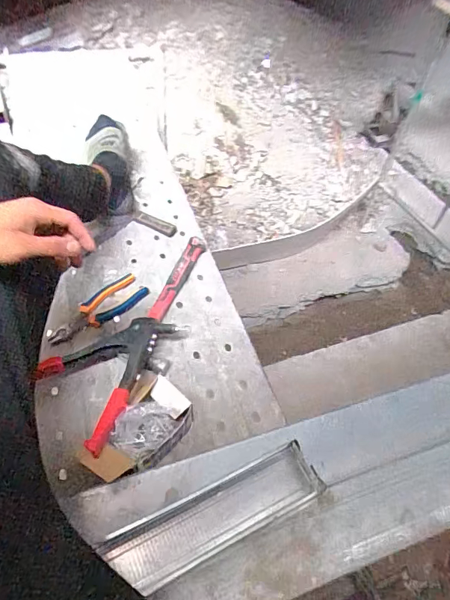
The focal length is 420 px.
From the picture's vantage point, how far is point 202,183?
2869mm

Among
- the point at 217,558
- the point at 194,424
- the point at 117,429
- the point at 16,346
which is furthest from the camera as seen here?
the point at 194,424

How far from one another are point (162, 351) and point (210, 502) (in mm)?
289

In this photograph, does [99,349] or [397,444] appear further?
[99,349]

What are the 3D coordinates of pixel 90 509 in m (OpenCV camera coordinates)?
(-0.175, 0.273, 0.541)

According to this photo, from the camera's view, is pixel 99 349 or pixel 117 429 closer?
pixel 117 429

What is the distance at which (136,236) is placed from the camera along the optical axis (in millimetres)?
938

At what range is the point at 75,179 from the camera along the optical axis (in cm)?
81.3

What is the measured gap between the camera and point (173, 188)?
107.7cm

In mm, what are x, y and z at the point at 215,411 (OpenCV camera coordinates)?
(-16, 187, 700)

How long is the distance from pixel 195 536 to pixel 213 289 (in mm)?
461

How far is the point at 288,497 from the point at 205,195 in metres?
2.538

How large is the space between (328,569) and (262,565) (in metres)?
0.081

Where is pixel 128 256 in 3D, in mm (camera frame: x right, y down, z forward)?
(-212, -94, 908)

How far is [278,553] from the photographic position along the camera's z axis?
0.522 meters

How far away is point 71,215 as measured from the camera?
0.455 m

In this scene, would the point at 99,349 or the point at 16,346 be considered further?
the point at 99,349

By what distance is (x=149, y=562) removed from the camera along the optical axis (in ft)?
1.657

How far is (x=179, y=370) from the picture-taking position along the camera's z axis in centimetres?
73.5

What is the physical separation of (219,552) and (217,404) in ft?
0.758

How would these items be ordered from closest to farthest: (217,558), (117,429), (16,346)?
(16,346)
(217,558)
(117,429)

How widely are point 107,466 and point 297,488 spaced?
0.847 feet

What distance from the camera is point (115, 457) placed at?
1.840 ft
